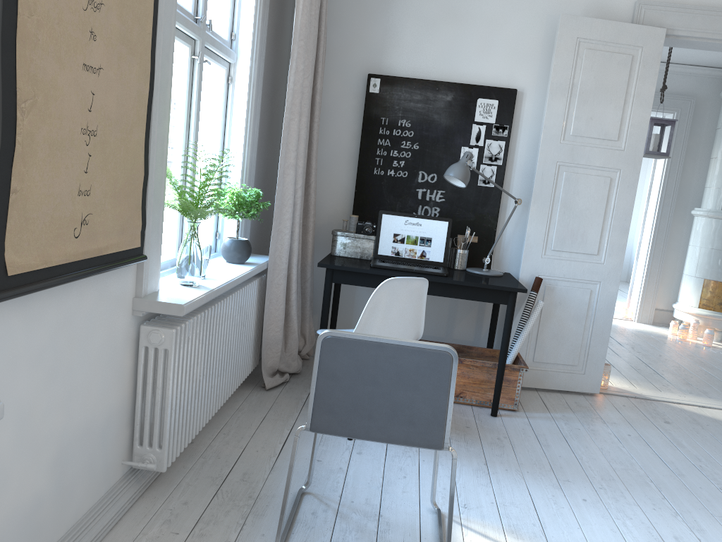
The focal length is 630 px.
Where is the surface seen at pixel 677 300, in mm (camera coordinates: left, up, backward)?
(-3478, -203, -6861)

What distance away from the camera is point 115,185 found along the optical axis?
6.10 ft

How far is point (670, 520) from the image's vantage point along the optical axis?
260 cm

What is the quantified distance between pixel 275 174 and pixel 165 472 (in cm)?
220

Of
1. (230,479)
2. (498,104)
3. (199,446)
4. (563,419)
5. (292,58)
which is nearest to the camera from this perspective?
(230,479)

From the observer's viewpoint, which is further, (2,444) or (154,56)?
(154,56)

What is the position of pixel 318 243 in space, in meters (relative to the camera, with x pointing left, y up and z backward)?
(0.29, 0.26, -4.25)

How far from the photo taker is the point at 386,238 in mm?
3818

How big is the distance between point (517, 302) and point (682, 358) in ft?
8.24

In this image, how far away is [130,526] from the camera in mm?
2126

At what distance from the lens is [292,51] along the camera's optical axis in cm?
318

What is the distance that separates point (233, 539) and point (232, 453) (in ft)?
2.13

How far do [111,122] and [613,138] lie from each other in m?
3.13

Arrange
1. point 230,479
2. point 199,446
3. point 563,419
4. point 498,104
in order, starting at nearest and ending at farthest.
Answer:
point 230,479, point 199,446, point 563,419, point 498,104

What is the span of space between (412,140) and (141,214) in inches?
92.2

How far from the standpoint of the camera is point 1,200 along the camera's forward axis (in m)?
1.36

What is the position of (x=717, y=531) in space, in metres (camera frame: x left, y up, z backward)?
(-1.46, -1.02, -2.55)

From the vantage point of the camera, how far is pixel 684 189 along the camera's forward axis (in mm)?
6879

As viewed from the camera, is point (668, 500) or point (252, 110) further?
point (252, 110)

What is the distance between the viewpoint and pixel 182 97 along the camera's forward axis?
2.70 metres

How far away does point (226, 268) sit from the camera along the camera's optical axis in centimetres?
299

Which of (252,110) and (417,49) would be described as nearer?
(252,110)

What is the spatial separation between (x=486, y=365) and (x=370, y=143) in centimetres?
159
